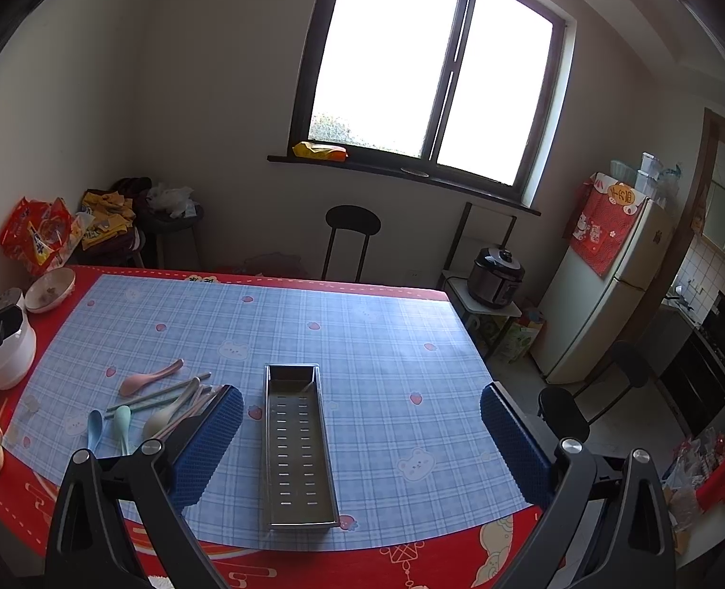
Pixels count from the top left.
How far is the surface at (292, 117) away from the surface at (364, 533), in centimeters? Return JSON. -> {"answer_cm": 142.9}
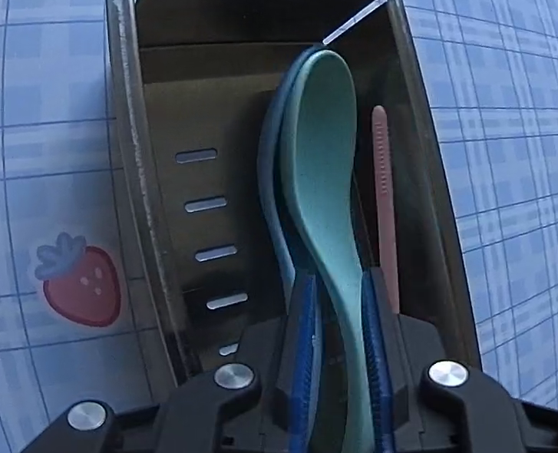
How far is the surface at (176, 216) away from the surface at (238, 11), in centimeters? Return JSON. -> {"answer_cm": 6.7}
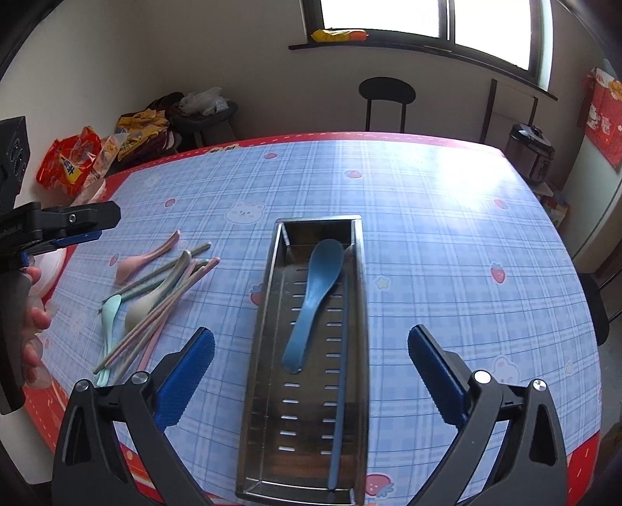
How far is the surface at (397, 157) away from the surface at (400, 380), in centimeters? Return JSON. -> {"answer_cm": 38.4}
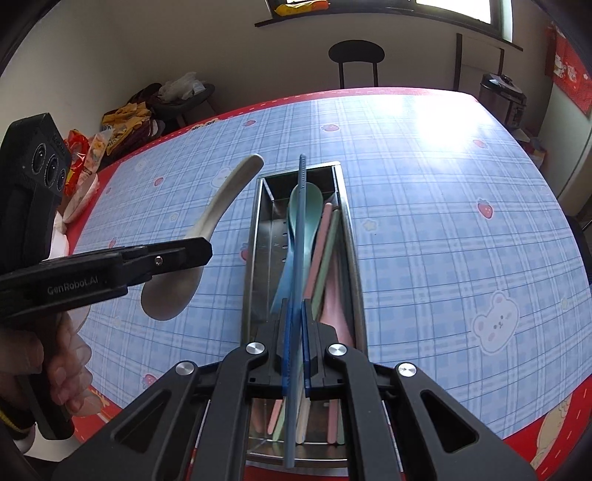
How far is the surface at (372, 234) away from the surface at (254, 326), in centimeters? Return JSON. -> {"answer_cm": 14.9}
